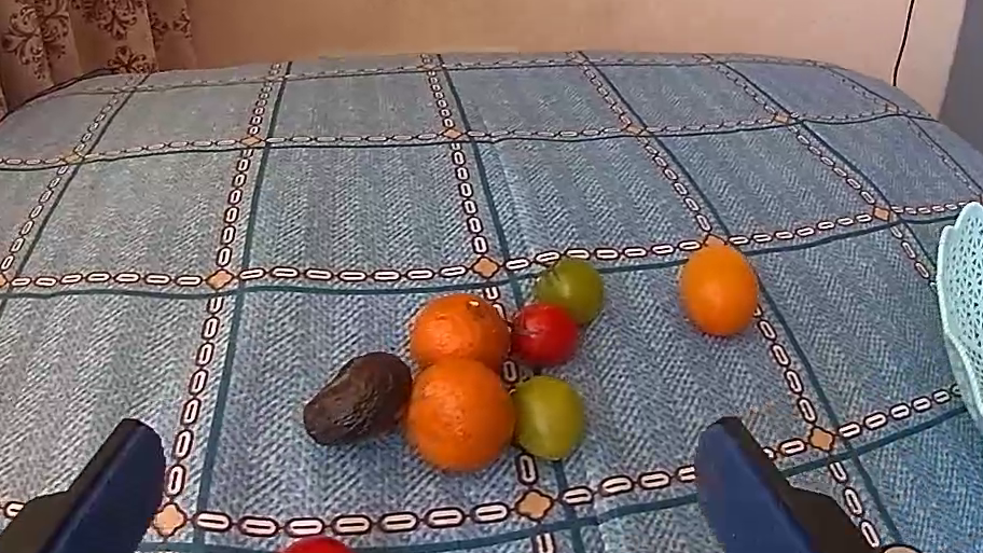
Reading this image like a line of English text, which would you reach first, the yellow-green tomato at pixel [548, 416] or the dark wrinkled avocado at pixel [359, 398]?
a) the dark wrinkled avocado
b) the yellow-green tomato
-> a
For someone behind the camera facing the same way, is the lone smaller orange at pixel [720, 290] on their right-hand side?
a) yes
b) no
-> a
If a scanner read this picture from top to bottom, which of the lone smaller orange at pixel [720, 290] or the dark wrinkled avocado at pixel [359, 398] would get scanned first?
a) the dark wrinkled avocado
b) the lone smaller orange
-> b
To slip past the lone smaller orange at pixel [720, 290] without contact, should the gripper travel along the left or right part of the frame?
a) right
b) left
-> b
